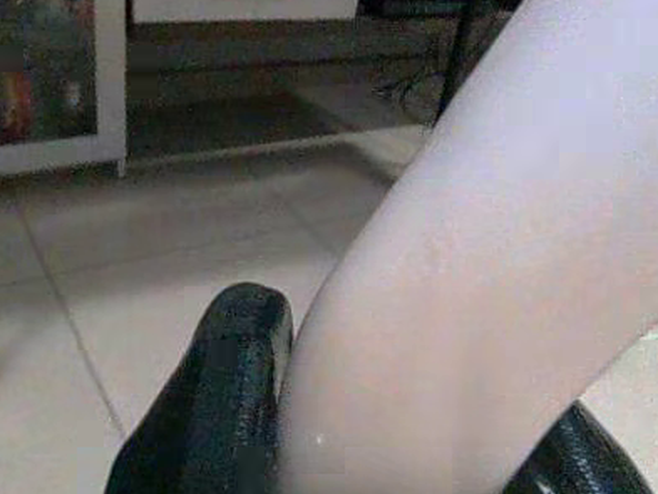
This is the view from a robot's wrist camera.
Q1. Estimate the true distance between the spot at (x=452, y=452) and the spot at (x=14, y=287).
A. 109.4 cm B. 229.1 cm
A1. A

Q2. Estimate the true distance between the spot at (x=62, y=367) and the spot at (x=416, y=437).
A. 95.1 cm B. 194.9 cm C. 46.4 cm
A2. A

Q3. Estimate the true distance between the spot at (x=272, y=308) and the spot at (x=382, y=412).
A. 2.6 cm B. 5.4 cm
A3. A

Q4. So how far away from us is the spot at (x=409, y=454) in this picture?
A. 5.8 cm B. 11.7 cm C. 47.2 cm D. 23.5 cm
A4. A

Q5. is the spot at (x=14, y=287) further away than 50 cm from cam
A. Yes B. No
A5. A

Q6. Need depth of the spot at (x=382, y=412) from the camera.
A. 3.7 cm B. 1.4 cm C. 2.3 cm D. 5.9 cm
A6. D

Q7. Estimate depth: the spot at (x=416, y=437).
A. 2.9 cm B. 5.8 cm C. 8.2 cm D. 4.1 cm
A7. B

Q8. how far past the spot at (x=272, y=308) is the spot at (x=62, y=367), depth-wise
A. 56.3 cm B. 25.4 cm C. 37.8 cm D. 83.7 cm
A8. D

